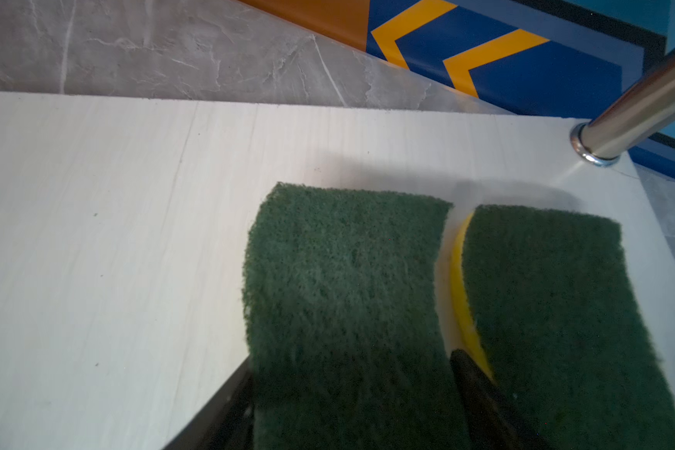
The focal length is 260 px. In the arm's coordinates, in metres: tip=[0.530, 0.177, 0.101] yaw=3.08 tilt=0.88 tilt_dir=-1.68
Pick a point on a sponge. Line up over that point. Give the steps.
Sponge: at (562, 335)
Going straight down, the gripper lands at: (361, 361)
Error right in the image ≈ 0.074 m
Error up in the image ≈ 0.010 m
Image right, in the arm's axes = (cos(yaw), sin(yaw)) = (cos(3.08), sin(3.08)) = (-0.998, 0.062)
Image up, in the arm's axes = (-sin(yaw), cos(yaw)) = (-0.062, -0.998)
Move = error right × image right + error up × image up = 0.074 × (-0.998, 0.062) + 0.010 × (-0.062, -0.998) = (-0.074, -0.005) m
Target = tip + move = (0.530, 0.177) + (-0.074, -0.005) = (0.456, 0.172) m
Length of the move = √((-0.074)² + (-0.005)²) = 0.074 m
Lined up before the move (within 0.02 m)? 0.074 ≥ 0.02, so no
